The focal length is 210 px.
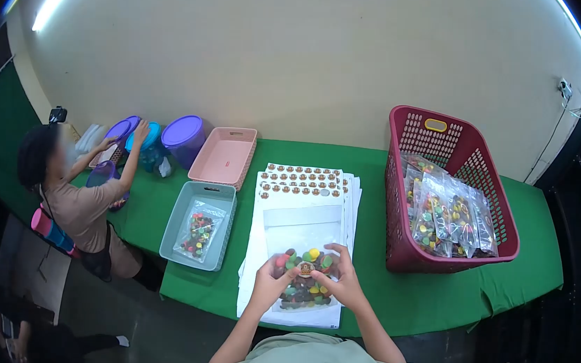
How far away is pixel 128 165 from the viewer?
0.669 metres

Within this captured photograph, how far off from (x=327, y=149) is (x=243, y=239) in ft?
1.717

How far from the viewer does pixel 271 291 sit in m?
0.341

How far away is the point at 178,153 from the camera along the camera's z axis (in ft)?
3.352

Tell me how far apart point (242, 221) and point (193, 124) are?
1.605 feet

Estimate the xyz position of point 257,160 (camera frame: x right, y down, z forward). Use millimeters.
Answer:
(-148, -94, 941)

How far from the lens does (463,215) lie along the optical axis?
0.429m

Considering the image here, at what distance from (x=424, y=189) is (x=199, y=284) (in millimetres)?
745

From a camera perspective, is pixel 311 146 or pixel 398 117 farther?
pixel 311 146

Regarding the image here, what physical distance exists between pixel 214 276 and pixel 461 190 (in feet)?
2.748

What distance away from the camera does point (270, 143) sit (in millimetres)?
972

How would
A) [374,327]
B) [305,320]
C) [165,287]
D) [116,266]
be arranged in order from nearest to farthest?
[374,327] < [305,320] < [165,287] < [116,266]

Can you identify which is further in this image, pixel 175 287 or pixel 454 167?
pixel 454 167

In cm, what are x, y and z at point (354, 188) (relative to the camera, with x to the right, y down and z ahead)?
(25.9, 2.6, 83.9)

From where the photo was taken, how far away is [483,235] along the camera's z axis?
1.307 feet

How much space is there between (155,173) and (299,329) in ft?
3.011

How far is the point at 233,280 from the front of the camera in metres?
0.627

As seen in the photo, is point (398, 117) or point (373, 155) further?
point (373, 155)

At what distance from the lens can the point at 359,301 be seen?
32.3cm

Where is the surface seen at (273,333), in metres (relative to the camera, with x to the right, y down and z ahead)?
(-0.048, 0.430, 0.495)

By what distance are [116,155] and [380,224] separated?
1491 mm

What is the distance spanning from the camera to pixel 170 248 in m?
0.657

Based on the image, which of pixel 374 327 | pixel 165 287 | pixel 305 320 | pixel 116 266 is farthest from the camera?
pixel 116 266
